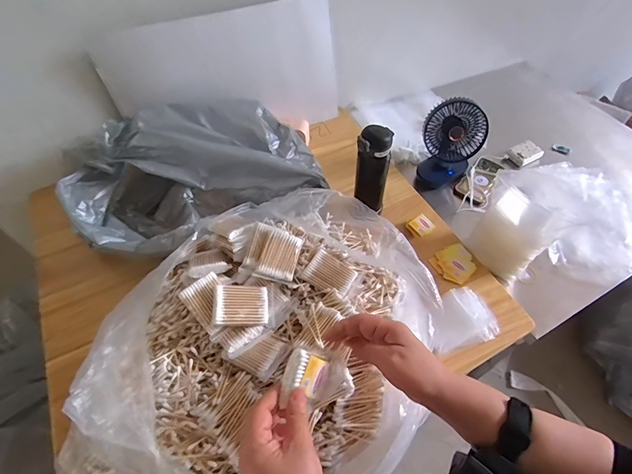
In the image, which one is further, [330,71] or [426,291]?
[330,71]

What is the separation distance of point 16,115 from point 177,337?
0.567 metres

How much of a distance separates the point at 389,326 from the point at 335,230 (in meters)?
0.293

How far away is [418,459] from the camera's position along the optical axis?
1040mm

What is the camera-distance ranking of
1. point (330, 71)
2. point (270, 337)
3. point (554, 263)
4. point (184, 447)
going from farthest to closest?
point (330, 71)
point (554, 263)
point (270, 337)
point (184, 447)

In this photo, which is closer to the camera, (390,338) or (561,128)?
(390,338)

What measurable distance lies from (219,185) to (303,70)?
382 mm

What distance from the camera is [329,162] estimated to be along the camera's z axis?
3.336 feet

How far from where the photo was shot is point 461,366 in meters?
0.653

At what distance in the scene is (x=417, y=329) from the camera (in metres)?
0.538

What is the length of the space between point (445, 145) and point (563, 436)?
0.723 metres

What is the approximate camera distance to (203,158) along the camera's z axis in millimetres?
748

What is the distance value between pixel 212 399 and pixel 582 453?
0.420 metres

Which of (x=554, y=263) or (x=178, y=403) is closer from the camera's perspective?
(x=178, y=403)

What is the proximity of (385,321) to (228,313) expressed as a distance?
225 millimetres

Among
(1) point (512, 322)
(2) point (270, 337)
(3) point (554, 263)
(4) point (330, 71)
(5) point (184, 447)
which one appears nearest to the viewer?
(5) point (184, 447)

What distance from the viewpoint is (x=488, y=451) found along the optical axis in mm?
350

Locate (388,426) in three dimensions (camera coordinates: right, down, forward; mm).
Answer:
(90, 234, 447)

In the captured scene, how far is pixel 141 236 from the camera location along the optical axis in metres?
0.747

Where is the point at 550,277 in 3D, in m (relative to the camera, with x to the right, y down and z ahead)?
(0.531, 0.092, 0.786)

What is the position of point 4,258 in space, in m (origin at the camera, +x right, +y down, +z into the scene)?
(-1.099, 0.077, 1.437)

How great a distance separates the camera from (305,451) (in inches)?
13.10

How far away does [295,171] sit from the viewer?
2.500ft
